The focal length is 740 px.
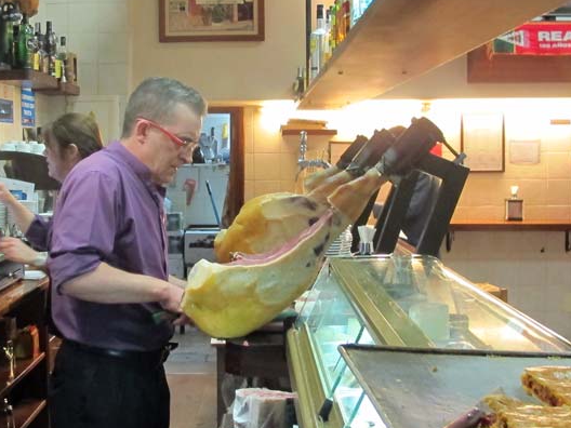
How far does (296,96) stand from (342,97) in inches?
61.7

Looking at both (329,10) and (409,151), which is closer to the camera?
(409,151)

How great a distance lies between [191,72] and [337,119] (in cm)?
137

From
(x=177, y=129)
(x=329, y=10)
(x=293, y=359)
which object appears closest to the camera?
(x=293, y=359)

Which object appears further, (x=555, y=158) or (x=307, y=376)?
(x=555, y=158)

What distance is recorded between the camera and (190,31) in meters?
6.35

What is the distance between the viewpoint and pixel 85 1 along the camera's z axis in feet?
19.3

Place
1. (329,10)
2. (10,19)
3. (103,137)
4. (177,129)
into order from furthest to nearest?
(103,137), (10,19), (329,10), (177,129)

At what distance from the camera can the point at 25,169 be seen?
4268 mm

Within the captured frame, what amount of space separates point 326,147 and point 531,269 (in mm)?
2063

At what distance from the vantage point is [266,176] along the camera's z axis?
664cm

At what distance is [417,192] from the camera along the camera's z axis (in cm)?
198

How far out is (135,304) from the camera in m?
2.03

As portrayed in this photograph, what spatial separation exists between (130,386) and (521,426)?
1.54 meters

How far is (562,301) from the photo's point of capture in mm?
6562

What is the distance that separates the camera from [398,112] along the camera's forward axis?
6.62 metres

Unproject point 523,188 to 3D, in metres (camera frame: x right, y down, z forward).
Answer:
(2.03, -0.22, 6.49)

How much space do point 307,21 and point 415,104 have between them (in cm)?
247

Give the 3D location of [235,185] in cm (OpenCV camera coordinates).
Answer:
(-46, -26, 661)

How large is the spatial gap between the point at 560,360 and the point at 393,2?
0.88 m

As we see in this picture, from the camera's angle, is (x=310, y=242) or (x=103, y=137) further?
(x=103, y=137)

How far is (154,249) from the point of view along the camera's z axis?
2.16 metres

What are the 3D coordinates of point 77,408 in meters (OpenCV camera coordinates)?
(-0.59, 0.55, 2.05)
